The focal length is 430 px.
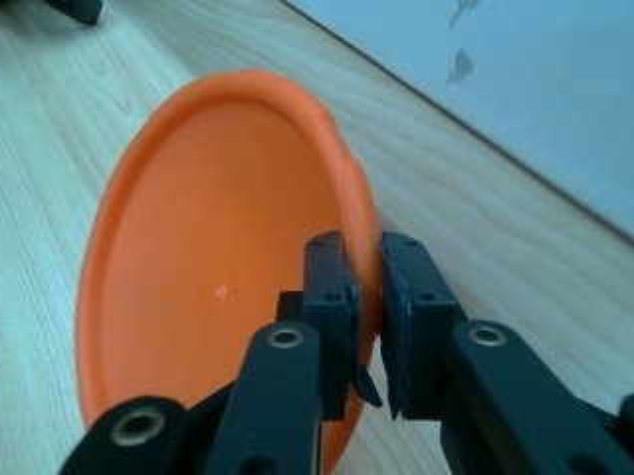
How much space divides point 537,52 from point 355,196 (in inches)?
4.49

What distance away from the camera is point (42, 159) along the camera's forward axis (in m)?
0.26

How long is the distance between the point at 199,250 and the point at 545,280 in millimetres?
146

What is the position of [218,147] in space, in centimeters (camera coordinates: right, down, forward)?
(-4.0, -3.7, 17.6)

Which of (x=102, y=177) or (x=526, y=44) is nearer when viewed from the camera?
(x=526, y=44)

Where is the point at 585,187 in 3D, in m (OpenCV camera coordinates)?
(0.114, -0.022, 0.180)

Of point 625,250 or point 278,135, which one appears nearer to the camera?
point 278,135

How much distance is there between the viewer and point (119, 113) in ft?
0.88

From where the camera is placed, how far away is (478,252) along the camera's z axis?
0.617 ft

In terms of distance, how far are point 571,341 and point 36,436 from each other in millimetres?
212

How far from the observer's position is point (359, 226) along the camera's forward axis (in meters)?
0.10

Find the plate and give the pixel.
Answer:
(205, 287)

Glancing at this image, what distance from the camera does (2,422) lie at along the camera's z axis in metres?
0.18

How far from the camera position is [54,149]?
25.9 centimetres

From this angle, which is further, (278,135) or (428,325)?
(278,135)

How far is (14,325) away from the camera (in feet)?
0.65

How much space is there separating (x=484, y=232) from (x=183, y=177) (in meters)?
0.14

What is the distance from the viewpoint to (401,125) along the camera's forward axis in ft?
0.77
